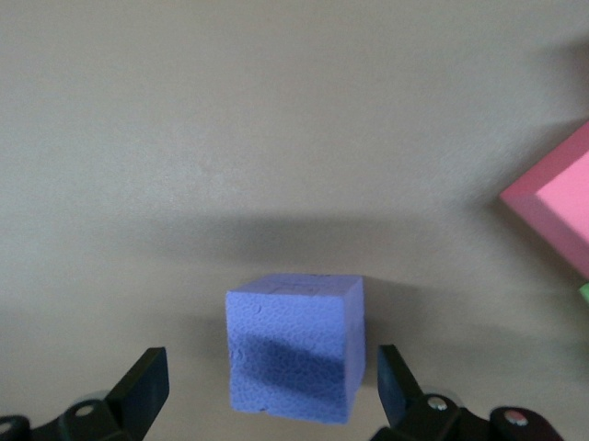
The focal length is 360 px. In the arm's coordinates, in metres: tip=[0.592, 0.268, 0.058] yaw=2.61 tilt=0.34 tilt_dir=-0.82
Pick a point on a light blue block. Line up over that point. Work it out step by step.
Light blue block: at (295, 325)
Spot straight below the gripper: (273, 351)
Gap right in the picture: about 0.011 m
Gap up in the picture: about 0.012 m
Picture right, in the arm's axes = (cos(yaw), sin(yaw)) = (cos(2.61), sin(2.61)) = (-0.862, 0.507)
Picture up, in the arm's axes = (-sin(yaw), cos(yaw)) = (-0.507, -0.862)
Move = gap right * picture right + gap up * picture up = 0.011 * (-0.862, 0.507) + 0.012 * (-0.507, -0.862) = (-0.016, -0.005) m
New position = tip + move = (0.592, 0.268) + (-0.016, -0.005) = (0.576, 0.263) m
Distance to move = sqrt((-0.016)^2 + (-0.005)^2) = 0.017 m
Lined up already (within 0.02 m)? 0.017 < 0.02, so yes
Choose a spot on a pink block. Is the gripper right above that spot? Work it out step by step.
Pink block: at (548, 197)
Spot straight below the gripper: (273, 351)
Gap right in the picture: about 0.111 m
Gap up in the picture: about 0.068 m
Picture right, in the arm's axes = (cos(yaw), sin(yaw)) = (cos(2.61), sin(2.61)) = (-0.862, 0.507)
Picture up, in the arm's axes = (-sin(yaw), cos(yaw)) = (-0.507, -0.862)
Move = gap right * picture right + gap up * picture up = 0.111 * (-0.862, 0.507) + 0.068 * (-0.507, -0.862) = (-0.130, -0.002) m
New position = tip + move = (0.592, 0.268) + (-0.130, -0.002) = (0.462, 0.266) m
Distance to move = sqrt((-0.130)^2 + (-0.002)^2) = 0.130 m
Lined up (within 0.02 m)? 0.130 >= 0.02, so no
